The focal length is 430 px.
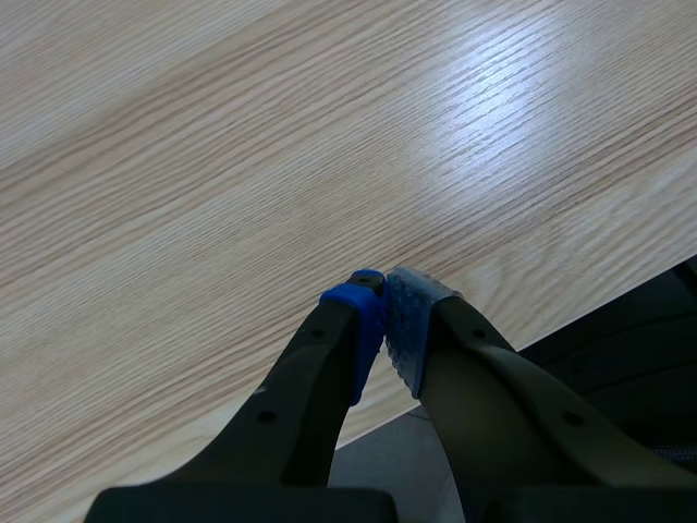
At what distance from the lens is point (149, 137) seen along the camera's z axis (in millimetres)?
212

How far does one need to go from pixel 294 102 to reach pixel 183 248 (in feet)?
0.279

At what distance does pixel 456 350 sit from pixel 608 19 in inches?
7.08

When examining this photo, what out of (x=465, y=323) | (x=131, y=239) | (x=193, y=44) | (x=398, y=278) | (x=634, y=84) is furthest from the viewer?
(x=193, y=44)

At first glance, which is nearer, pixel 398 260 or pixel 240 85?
pixel 398 260

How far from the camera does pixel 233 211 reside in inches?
7.58

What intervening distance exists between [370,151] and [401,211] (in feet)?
0.103

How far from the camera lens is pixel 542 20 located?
187 millimetres

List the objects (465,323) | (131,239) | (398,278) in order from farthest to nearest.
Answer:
(131,239) → (398,278) → (465,323)

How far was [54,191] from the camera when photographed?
215mm

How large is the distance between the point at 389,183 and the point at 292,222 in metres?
0.045

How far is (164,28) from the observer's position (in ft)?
0.751

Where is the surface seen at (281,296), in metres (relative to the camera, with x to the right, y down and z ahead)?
(-0.029, 0.011, 0.178)

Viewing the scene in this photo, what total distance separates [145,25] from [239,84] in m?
0.075

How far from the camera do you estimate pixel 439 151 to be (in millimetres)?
181

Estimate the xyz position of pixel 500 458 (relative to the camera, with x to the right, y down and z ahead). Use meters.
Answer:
(0.025, 0.032, 0.072)

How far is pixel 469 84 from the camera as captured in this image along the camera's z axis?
0.610 ft

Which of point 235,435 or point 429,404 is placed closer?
point 235,435

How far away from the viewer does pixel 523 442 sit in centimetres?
6.5

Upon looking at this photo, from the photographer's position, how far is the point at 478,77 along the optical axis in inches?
7.32

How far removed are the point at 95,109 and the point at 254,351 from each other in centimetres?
15.9

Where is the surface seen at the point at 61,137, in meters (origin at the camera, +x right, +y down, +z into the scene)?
(-0.153, -0.070, 0.223)

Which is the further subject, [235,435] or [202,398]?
[202,398]
